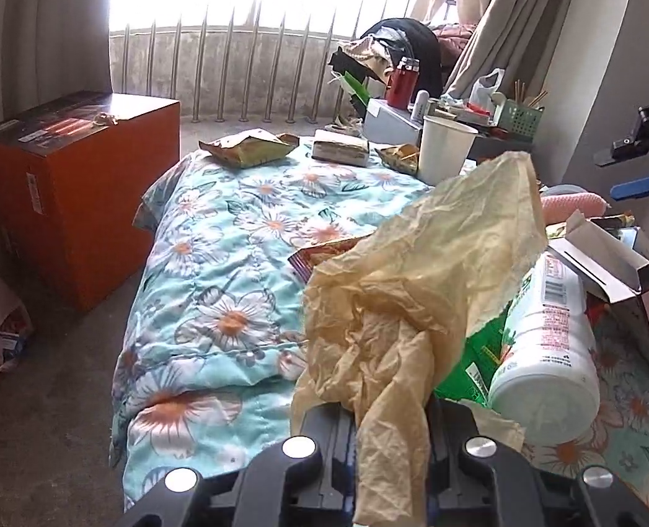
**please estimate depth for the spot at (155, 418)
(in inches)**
7.5 inches

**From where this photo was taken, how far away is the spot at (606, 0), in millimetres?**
885 millimetres

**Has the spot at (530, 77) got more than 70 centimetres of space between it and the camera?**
yes

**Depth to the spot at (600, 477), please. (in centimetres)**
5.3 centimetres

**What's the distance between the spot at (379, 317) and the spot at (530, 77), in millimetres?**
1699 millimetres

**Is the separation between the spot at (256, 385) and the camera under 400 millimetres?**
yes

